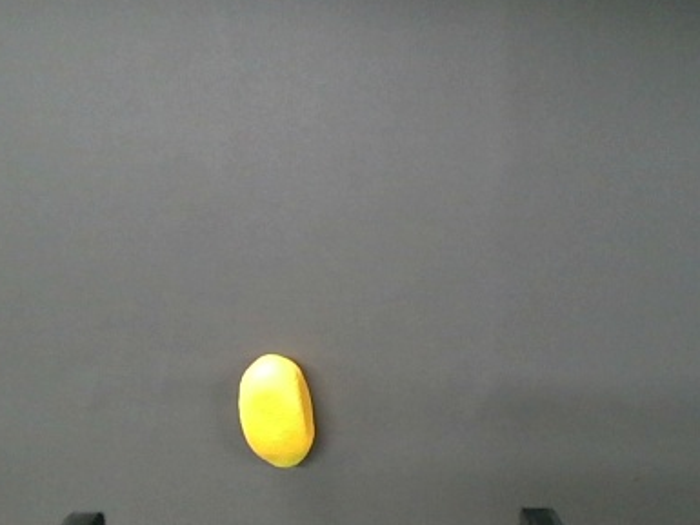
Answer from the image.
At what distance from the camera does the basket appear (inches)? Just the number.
not in the image
Does the photo show a yellow fruit? Return a boolean.
true
